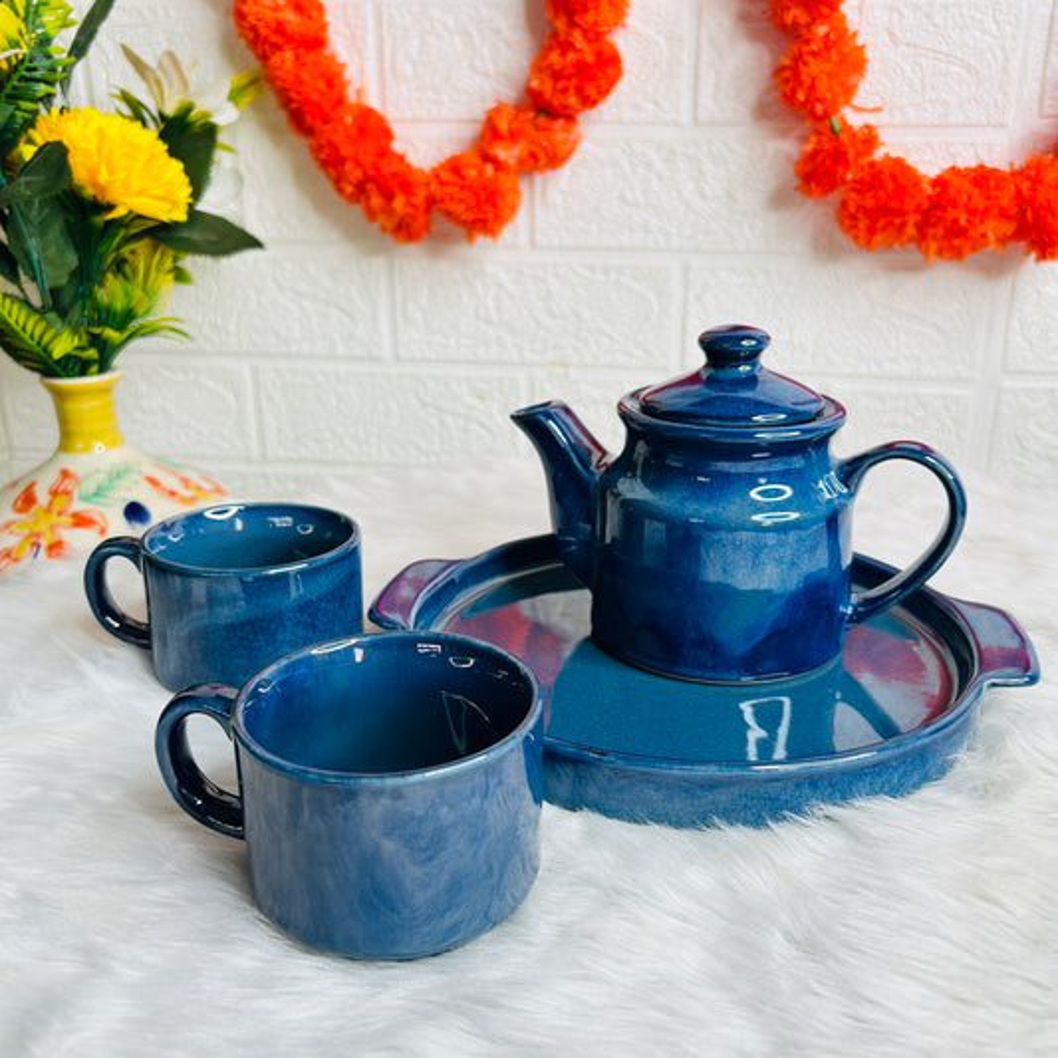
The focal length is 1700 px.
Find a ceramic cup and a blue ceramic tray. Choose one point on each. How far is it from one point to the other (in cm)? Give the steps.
Ceramic cup: pixel (378, 787), depth ≈ 50.2 cm
Blue ceramic tray: pixel (723, 727), depth ≈ 61.4 cm
Offset in the image plane ≈ 11.5 cm
Depth offset = 61.4 - 50.2 = 11.2 cm
Straight-line distance = √(offset in the image plane² + depth offset²) = √(11.5² + 11.2²) = 16.1 cm
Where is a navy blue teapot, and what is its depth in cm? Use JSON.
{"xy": [723, 521], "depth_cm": 62.4}
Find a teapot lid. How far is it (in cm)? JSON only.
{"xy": [733, 388], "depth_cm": 62.8}
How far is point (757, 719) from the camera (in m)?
0.619
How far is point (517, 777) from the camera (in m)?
0.527
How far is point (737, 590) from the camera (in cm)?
62.8
